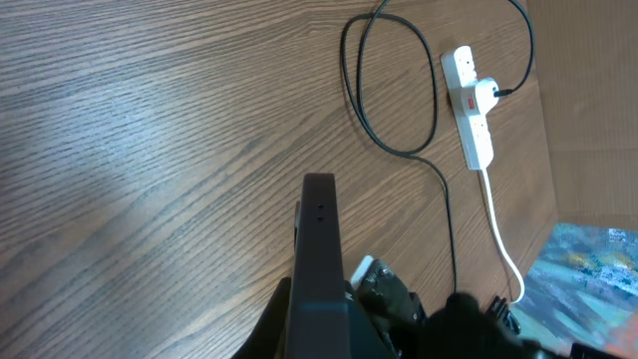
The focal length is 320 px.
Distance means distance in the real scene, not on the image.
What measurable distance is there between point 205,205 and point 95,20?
16.3 cm

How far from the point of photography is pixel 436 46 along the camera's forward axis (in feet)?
1.673

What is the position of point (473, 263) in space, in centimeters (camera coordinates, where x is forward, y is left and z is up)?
(59.8, -28.4, -15.5)

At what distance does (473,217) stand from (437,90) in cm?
24.5

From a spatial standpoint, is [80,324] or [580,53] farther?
[580,53]

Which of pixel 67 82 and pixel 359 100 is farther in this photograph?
pixel 359 100

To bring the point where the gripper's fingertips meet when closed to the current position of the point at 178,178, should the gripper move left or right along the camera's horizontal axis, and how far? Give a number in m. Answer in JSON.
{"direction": "left", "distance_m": 0.119}

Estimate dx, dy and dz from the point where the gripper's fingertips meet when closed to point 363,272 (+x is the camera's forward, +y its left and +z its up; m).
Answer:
(0.197, -0.040, -0.050)

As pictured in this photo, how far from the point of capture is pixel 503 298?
0.671 meters

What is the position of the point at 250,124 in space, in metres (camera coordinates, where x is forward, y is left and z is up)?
(0.315, 0.067, 0.054)

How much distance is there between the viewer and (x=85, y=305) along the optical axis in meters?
0.235

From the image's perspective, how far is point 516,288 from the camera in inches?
28.59

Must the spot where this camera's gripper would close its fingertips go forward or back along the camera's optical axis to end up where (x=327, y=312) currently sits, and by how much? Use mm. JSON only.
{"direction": "back", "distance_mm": 25}

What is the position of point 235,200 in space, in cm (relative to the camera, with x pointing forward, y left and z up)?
(30.6, 8.0, -2.0)

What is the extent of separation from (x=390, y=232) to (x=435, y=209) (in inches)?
4.44

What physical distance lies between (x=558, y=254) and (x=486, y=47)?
0.732 m

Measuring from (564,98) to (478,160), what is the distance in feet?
1.343

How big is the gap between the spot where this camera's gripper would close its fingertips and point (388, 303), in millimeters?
215

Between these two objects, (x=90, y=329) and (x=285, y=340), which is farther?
(x=90, y=329)

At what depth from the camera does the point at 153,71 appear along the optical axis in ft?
0.854

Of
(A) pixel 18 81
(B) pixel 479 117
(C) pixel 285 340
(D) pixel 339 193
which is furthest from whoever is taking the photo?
(B) pixel 479 117

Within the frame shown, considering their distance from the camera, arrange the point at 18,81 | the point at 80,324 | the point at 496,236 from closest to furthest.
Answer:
the point at 18,81 → the point at 80,324 → the point at 496,236

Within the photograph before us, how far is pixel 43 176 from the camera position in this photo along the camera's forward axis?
21.9cm

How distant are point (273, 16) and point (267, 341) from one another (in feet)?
1.099

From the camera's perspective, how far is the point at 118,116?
24.6 centimetres

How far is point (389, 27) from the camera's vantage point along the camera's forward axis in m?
0.441

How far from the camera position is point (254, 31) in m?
0.316
